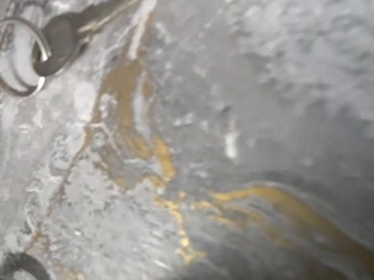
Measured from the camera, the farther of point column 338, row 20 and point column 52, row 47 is point column 52, row 47.
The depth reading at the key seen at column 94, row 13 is 3.5 inches.
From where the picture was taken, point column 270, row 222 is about 3.0 inches away.
